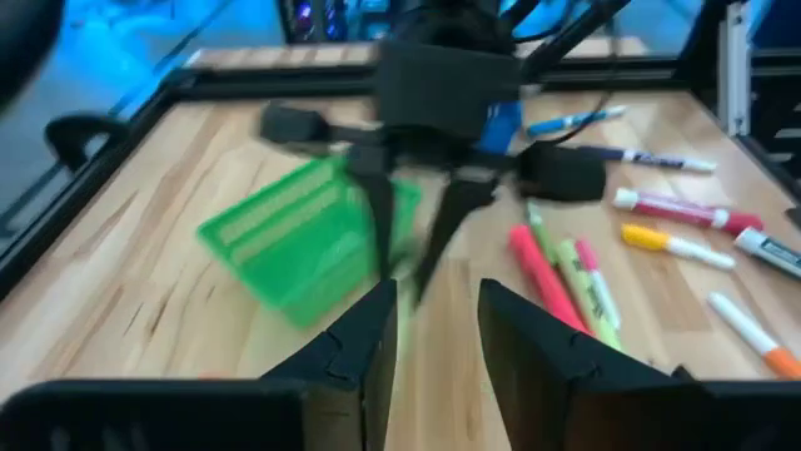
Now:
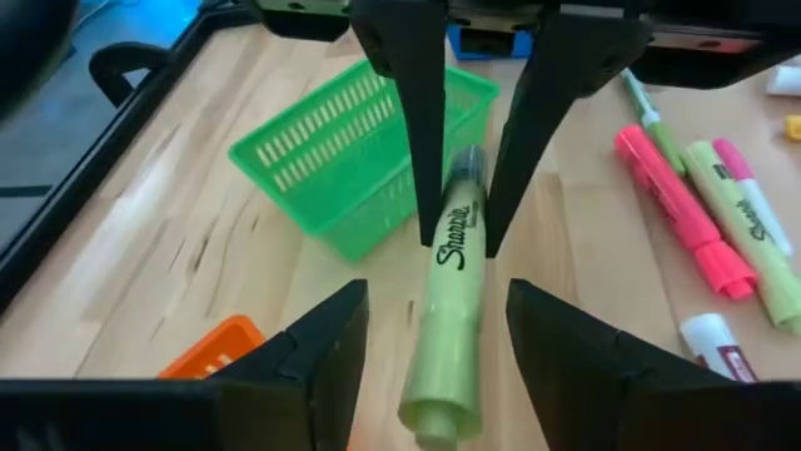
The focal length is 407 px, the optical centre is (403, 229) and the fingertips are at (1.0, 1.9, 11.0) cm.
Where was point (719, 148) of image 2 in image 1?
[578, 247]
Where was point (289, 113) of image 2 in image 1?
[250, 201]
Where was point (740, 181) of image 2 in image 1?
[590, 272]
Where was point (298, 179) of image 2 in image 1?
[250, 257]
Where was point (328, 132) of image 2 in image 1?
[277, 218]
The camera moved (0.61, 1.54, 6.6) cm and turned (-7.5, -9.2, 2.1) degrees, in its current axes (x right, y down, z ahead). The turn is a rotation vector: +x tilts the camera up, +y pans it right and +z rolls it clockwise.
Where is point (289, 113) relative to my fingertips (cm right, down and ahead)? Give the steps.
Match in image 1: (250, 201)
Lens distortion: small
Corrected for the turn = (250, 201) rotated by (7.5, 9.2, -2.1) degrees = (317, 153)
Shift in y = 153 - 113 = 40 px
Pixels from centre = 153 - 229 = -76 px
Depth = (focal length × move down - pixels from centre × move ahead) / shift = (407 × 1.54 - (-76) × 6.6) / 40 = (626.78 - (-501.6)) / 40 = 1128.38 / 40 = 28.2 cm
Right of the camera = (x - centre x) × depth / focal length = (289 - 403) × 28.2 / 407 = -7.9 cm
Down from the camera = (y - centre y) × depth / focal length = (113 - 229) × 28.2 / 407 = -8.0 cm
From the fingertips = (right, down, depth) - fingertips = (-7.9, -8.0, 28.2) - (1.0, 1.9, 11.0) = (-8.9, -9.9, 17.2) cm
If I closed now, would that point be between the fingertips? no
